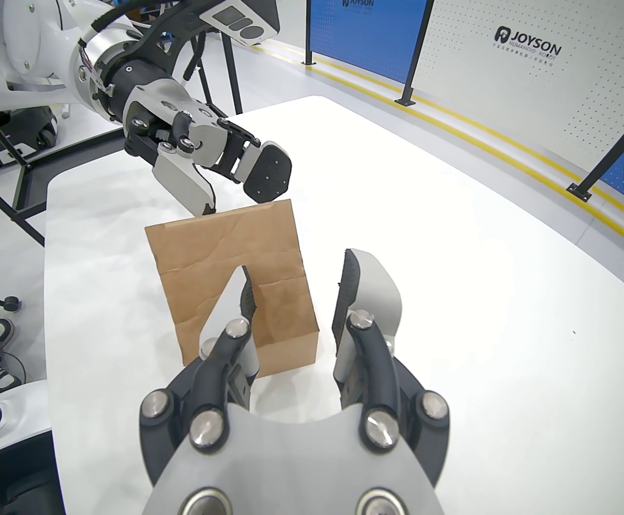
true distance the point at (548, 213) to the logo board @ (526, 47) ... 39 inches
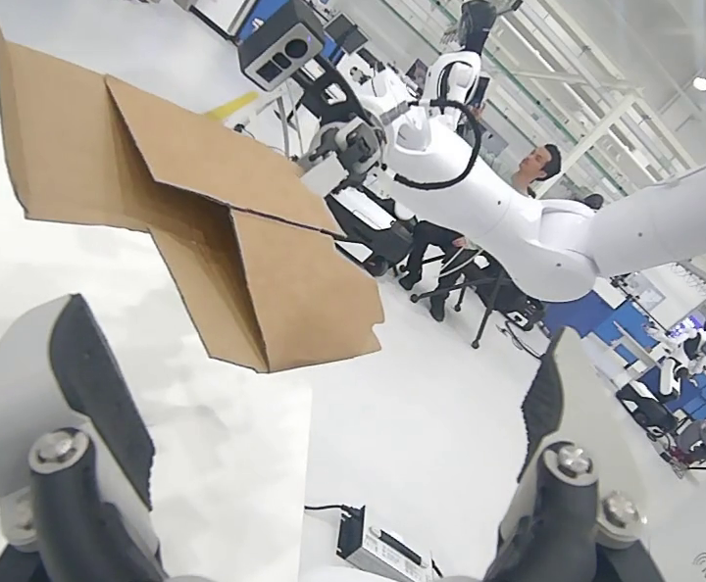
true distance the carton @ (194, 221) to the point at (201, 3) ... 225 inches
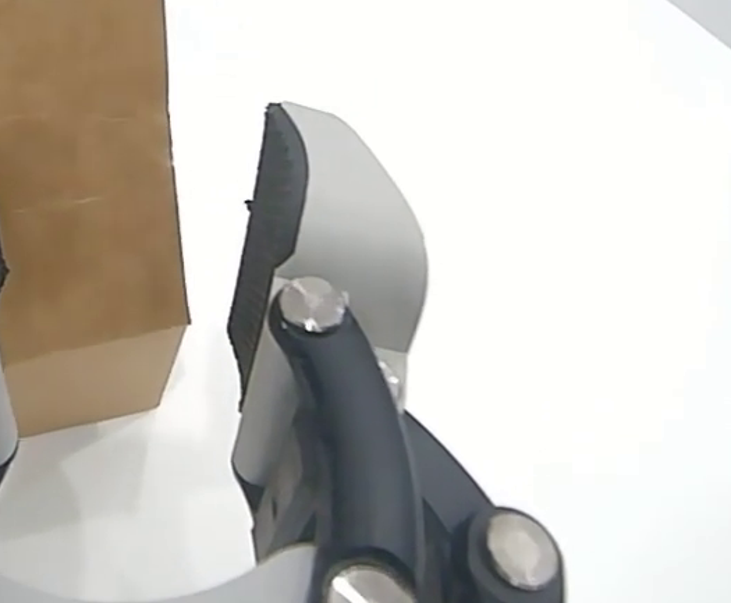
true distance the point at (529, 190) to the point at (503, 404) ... 4 inches
